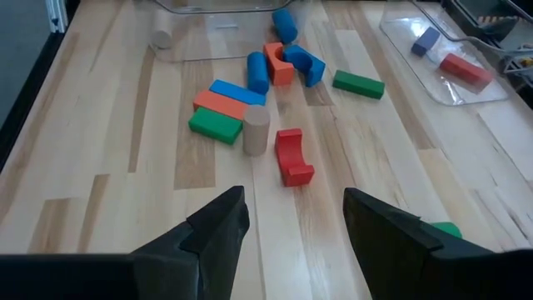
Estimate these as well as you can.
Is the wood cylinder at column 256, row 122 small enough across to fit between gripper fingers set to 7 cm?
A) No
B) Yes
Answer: B) Yes
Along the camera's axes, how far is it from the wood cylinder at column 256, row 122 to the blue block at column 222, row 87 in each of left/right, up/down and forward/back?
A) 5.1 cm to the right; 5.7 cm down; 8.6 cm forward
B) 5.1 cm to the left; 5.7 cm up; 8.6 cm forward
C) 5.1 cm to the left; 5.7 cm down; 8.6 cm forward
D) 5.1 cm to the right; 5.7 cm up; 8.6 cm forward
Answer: B) 5.1 cm to the left; 5.7 cm up; 8.6 cm forward
